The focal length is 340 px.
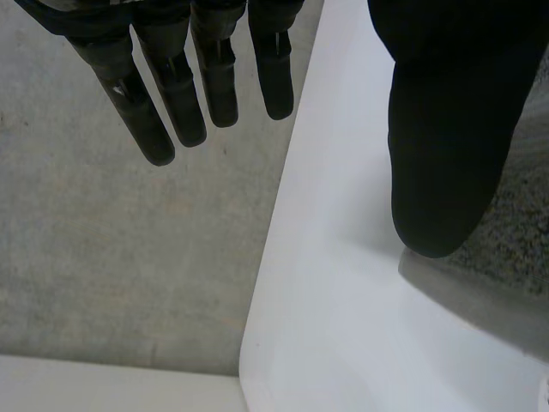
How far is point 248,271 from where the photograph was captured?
1.836ft

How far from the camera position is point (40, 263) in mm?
478

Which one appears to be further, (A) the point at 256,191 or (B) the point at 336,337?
(A) the point at 256,191

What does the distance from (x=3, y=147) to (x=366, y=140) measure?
47.8cm

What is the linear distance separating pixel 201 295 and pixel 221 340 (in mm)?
85

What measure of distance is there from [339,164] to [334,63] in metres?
0.171

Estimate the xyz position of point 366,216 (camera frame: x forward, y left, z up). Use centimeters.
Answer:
(27.7, -7.5, -0.6)

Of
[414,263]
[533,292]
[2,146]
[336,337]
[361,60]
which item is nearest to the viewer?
[533,292]

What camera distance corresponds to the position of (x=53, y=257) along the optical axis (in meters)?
0.482

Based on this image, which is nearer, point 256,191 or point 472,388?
point 472,388

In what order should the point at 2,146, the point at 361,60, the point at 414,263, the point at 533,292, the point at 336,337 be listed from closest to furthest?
the point at 533,292
the point at 414,263
the point at 336,337
the point at 361,60
the point at 2,146

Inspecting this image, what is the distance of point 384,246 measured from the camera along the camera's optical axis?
0.803 feet

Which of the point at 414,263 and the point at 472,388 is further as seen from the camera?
the point at 414,263

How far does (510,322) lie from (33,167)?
55.7cm

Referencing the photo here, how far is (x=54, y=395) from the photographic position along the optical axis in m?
0.409

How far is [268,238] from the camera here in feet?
1.799

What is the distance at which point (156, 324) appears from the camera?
0.527 metres

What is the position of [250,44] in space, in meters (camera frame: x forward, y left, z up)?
(0.535, 0.040, 0.263)

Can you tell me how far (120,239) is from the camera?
0.504 meters

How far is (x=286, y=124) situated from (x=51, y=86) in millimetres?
345

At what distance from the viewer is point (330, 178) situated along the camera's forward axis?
36.6cm

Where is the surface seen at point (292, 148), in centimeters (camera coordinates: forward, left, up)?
(54.2, -2.7, 9.8)

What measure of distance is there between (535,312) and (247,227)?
1.463ft
